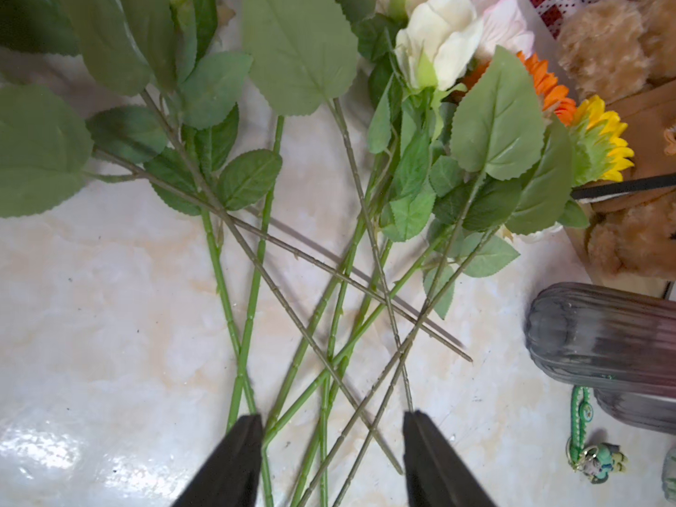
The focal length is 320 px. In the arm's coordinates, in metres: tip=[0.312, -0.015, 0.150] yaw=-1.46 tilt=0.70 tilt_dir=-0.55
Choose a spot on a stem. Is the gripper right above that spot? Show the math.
Stem: pixel (147, 98)
Spot straight below the gripper: (243, 345)
Offset right in the image ≈ -0.058 m
Offset up in the image ≈ 0.134 m
Image right, in the arm's axes = (cos(yaw), sin(yaw)) = (cos(-1.46), sin(-1.46)) = (0.111, -0.994)
Image up, in the arm's axes = (-sin(yaw), cos(yaw)) = (0.994, 0.111)
Move = offset right × image right + offset up × image up = -0.058 × (0.111, -0.994) + 0.134 × (0.994, 0.111) = (0.127, 0.073) m
Goal = tip + move = (0.312, -0.015) + (0.127, 0.073) = (0.439, 0.058) m
Distance to move = √(0.127² + 0.073²) = 0.146 m
Lined up (within 0.02 m)? 0.146 ≥ 0.02, so no
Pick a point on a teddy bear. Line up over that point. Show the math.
Teddy bear: pixel (633, 46)
Spot straight below the gripper: (243, 345)
Offset right in the image ≈ 0.342 m
Offset up in the image ≈ 0.246 m
Image right, in the arm's axes = (cos(yaw), sin(yaw)) = (cos(-1.46), sin(-1.46)) = (0.111, -0.994)
Image up, in the arm's axes = (-sin(yaw), cos(yaw)) = (0.994, 0.111)
Move = offset right × image right + offset up × image up = 0.342 × (0.111, -0.994) + 0.246 × (0.994, 0.111) = (0.282, -0.313) m
Goal = tip + move = (0.312, -0.015) + (0.282, -0.313) = (0.594, -0.328) m
Distance to move = √(0.282² + (-0.313)²) = 0.421 m
Lined up already (within 0.02 m)? 0.421 ≥ 0.02, so no
